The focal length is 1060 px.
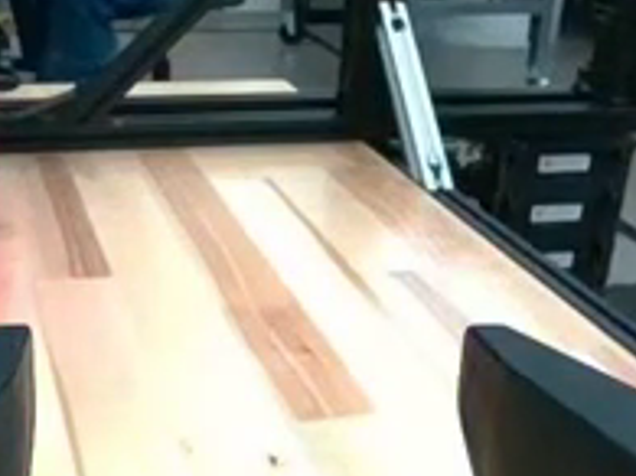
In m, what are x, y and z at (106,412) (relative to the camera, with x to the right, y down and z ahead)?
(-0.088, 0.072, 0.430)

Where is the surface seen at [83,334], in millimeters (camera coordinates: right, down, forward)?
(-111, 45, 487)

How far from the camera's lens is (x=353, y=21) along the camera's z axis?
31.36 inches

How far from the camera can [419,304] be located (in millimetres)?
554

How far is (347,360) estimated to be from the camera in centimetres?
49.1

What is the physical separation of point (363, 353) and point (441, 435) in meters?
0.070

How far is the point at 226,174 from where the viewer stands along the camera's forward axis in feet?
2.319

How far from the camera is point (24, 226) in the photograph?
0.598 metres

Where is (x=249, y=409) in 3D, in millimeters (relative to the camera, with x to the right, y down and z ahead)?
(-30, 71, 443)

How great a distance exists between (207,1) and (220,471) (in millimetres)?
423

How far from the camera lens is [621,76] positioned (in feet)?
2.982

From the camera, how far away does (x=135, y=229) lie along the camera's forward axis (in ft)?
1.998

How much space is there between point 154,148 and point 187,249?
0.177m

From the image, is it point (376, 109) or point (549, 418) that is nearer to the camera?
point (549, 418)

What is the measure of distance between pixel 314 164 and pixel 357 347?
261 mm

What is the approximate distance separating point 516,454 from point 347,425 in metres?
0.348

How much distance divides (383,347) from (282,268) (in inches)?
3.55

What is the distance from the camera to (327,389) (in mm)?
468

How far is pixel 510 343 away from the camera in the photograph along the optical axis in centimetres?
10.5
